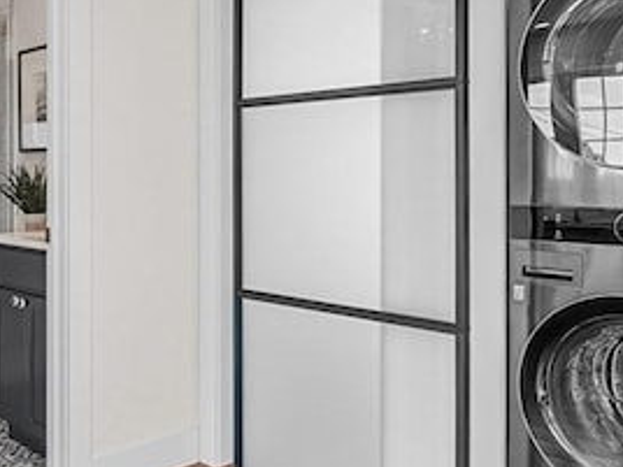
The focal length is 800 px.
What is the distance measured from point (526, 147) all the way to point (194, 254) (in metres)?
1.43

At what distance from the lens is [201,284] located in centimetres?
333

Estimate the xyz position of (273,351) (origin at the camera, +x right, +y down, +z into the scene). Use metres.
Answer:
(-0.16, 0.44, 3.07)

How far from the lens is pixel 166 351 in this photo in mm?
3232

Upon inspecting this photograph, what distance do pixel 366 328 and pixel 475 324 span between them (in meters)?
0.40

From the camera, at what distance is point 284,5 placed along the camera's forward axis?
2.93m

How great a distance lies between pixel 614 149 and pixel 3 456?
2587mm

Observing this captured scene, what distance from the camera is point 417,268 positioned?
261 centimetres

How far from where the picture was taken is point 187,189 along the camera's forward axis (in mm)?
3280

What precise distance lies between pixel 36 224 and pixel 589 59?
2.47 meters

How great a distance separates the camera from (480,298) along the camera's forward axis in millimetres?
2532

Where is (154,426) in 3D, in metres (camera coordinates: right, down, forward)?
(-0.64, 0.77, 3.20)

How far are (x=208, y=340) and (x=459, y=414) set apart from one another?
1.18 metres

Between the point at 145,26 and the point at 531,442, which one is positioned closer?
the point at 531,442

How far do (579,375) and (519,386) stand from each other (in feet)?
0.58

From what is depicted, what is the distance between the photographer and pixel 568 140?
7.90ft

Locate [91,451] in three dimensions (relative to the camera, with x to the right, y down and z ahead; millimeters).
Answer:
(-822, 814, 2941)

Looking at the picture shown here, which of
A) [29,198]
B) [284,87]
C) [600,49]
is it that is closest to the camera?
[600,49]

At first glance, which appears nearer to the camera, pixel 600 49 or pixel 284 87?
pixel 600 49

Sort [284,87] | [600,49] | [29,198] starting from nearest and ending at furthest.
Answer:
[600,49] → [284,87] → [29,198]

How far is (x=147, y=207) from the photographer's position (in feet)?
10.2

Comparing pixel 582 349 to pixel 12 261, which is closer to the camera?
pixel 582 349

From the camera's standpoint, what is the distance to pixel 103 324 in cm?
297
